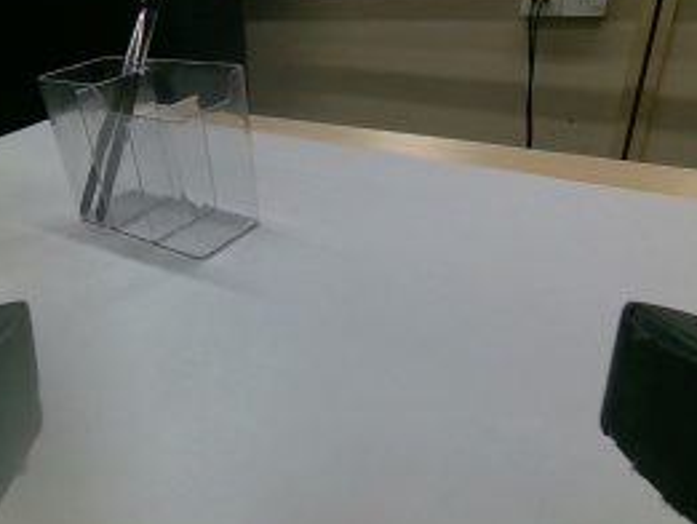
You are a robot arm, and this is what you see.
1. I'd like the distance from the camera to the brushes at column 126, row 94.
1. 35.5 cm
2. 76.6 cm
1.
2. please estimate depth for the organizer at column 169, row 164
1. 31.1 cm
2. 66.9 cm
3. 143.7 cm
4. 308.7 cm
1.
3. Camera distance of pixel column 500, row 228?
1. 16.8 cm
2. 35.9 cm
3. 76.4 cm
2.
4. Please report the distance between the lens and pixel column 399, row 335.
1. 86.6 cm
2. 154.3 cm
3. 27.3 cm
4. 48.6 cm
3.
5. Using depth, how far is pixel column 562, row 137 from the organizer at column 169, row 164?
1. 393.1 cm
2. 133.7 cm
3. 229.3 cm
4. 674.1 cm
2.
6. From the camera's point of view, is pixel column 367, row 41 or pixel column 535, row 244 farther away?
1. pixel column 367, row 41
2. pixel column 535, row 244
1.
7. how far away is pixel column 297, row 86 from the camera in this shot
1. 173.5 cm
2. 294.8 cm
1.
